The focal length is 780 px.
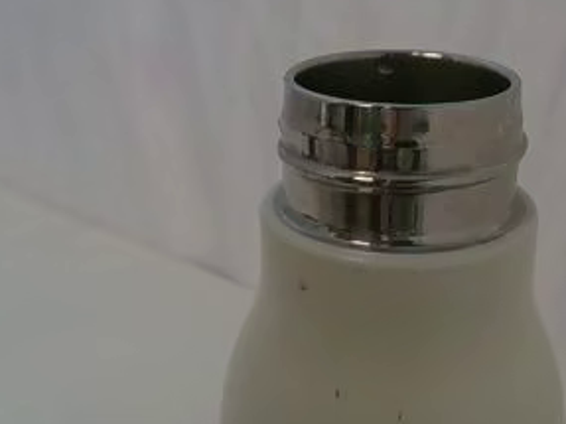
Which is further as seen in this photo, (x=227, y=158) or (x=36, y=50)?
(x=36, y=50)

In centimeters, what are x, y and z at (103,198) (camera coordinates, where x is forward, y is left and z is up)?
(64.5, 14.4, 1.0)

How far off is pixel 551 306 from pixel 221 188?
24.7 centimetres

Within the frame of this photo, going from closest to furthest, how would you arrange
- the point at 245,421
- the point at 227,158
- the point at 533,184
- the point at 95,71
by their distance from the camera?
the point at 245,421 → the point at 533,184 → the point at 227,158 → the point at 95,71

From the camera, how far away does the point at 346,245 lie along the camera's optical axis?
0.118m

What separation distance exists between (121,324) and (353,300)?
437 mm

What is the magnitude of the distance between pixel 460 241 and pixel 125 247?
55.3 centimetres

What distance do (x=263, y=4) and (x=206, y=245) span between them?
18.7 centimetres

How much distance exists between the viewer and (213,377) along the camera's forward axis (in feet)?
1.594

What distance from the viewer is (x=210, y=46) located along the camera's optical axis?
54.1 cm

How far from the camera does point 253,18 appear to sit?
1.688ft

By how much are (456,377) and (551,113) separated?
0.333 meters

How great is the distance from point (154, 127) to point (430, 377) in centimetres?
49.2

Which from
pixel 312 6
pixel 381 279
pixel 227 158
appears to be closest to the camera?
pixel 381 279

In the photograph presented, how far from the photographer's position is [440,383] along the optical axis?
0.396 ft

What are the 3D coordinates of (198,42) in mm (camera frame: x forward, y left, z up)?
(545, 57, 115)

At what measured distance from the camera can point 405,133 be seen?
0.113m

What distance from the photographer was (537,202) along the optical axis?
0.438 metres

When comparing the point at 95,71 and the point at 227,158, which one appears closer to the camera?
the point at 227,158

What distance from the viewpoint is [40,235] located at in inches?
25.65

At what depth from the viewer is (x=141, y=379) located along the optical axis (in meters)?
0.477

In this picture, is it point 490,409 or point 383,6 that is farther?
point 383,6

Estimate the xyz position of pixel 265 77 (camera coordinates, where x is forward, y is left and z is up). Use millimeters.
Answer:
(522, 11, 88)
